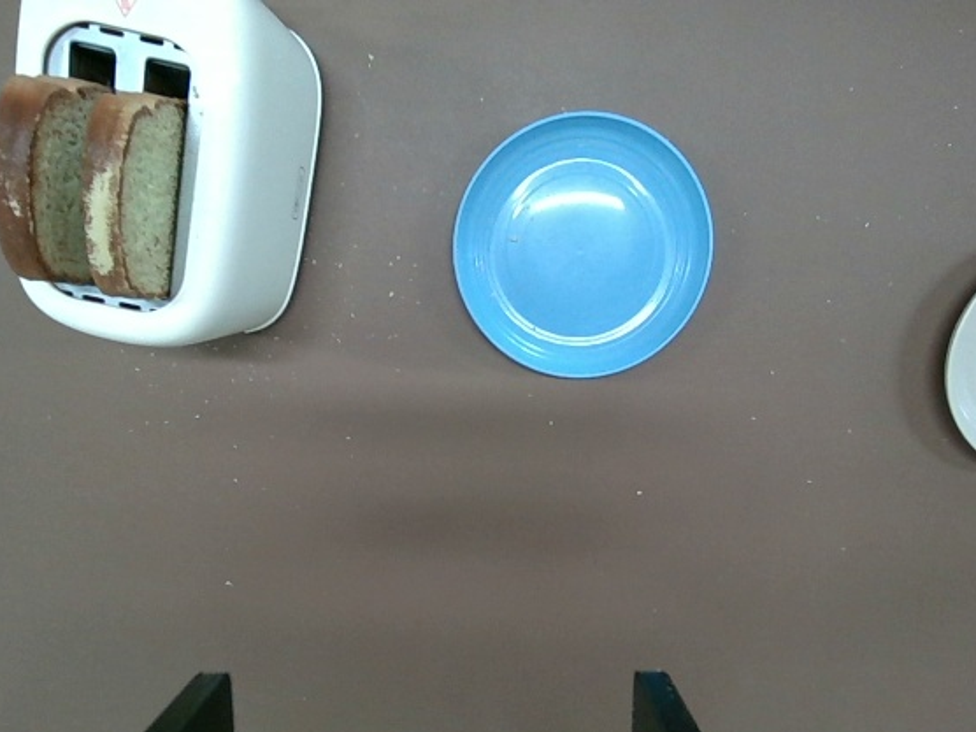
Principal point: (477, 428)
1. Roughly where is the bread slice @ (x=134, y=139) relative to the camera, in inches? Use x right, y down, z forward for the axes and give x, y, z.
(-6.6, -5.6, 12.9)
